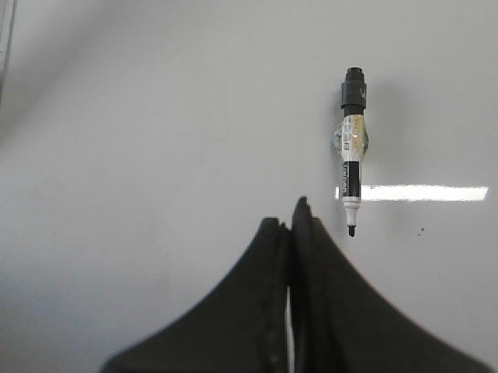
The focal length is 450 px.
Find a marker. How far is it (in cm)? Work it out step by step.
Location: (354, 138)
Endpoints: (354, 67), (354, 235)
Span in the image = 235 − 67 = 168 px
Physical span ≈ 13.4 cm
Distance from the camera = focal length × physical span / span in the image = 450 × 13.4 / 168 = 35.9 cm
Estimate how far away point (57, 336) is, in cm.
36.1
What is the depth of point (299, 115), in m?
0.386
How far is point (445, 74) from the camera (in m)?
0.390
